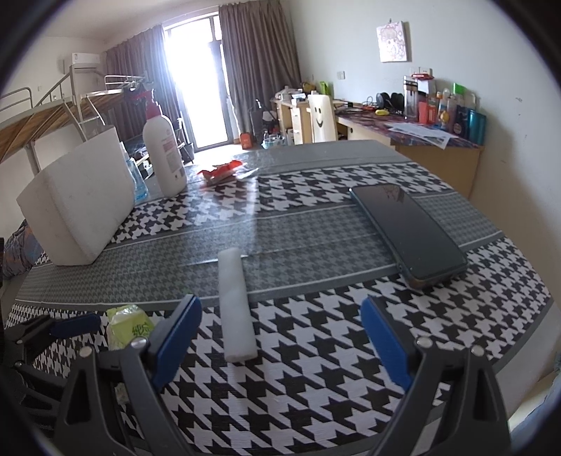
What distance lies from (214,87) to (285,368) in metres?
4.016

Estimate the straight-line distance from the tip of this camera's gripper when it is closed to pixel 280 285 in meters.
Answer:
0.047

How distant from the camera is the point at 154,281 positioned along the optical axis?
0.193m

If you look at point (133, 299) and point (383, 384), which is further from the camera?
point (133, 299)

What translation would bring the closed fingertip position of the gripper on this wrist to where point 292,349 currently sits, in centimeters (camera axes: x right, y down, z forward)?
(0.7, 3.7, 0.3)

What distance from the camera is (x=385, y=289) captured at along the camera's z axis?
157 millimetres

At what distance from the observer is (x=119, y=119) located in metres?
2.615

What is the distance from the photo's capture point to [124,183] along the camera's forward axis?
0.999 feet

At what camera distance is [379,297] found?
0.500 feet

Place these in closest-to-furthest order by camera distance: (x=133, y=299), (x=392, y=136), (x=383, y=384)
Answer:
(x=383, y=384) → (x=133, y=299) → (x=392, y=136)

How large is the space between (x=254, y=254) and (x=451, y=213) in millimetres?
261

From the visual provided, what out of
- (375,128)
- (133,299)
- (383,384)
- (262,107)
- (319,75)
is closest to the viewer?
(383,384)

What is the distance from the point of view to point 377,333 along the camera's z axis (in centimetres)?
8.7

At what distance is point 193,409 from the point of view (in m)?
0.099

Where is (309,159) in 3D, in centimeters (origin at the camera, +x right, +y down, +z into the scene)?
(5.5, -15.3, 39.2)

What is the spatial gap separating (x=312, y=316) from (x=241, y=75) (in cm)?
382.3

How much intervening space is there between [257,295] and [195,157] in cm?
372.7

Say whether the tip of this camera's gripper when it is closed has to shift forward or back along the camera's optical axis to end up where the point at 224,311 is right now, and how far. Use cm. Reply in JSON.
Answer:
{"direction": "forward", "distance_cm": 2.2}

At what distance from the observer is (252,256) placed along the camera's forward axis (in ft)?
0.675

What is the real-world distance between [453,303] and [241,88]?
3811 millimetres

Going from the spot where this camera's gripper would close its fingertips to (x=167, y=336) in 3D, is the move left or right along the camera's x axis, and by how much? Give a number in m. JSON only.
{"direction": "left", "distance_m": 0.049}

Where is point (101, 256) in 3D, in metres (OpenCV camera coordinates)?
(-0.271, 0.026, 0.239)

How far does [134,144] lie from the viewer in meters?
2.617

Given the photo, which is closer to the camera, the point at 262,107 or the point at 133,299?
the point at 133,299

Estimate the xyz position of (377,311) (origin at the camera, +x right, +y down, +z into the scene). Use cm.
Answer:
(4.6, 3.5, 9.2)

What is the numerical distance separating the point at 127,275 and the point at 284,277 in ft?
0.609

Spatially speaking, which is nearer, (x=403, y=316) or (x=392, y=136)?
(x=403, y=316)
